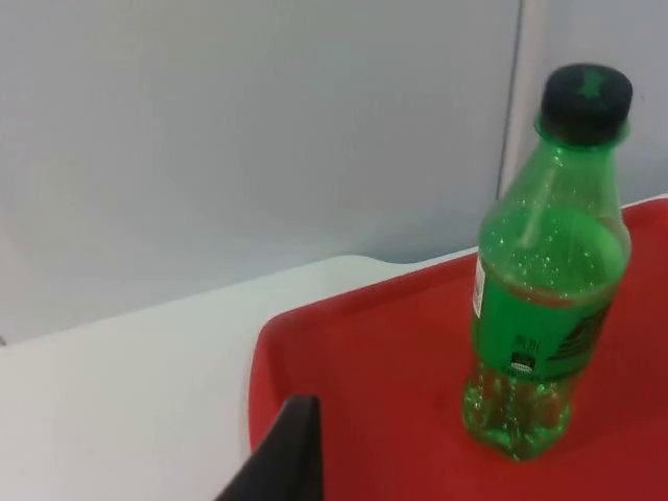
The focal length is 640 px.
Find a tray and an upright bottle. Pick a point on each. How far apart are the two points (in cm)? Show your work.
Tray: at (355, 365), depth ≈ 42.6 cm
Upright bottle: at (543, 283), depth ≈ 25.9 cm
Gap in the image plane ≈ 9.3 cm
Depth gap = 42.6 − 25.9 = 16.7 cm
Straight-line distance = √(gap in the image plane² + depth gap²) = √(9.3² + 16.7²) = 19.1 cm
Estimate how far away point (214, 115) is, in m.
0.384
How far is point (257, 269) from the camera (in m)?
0.490
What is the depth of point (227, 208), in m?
0.439
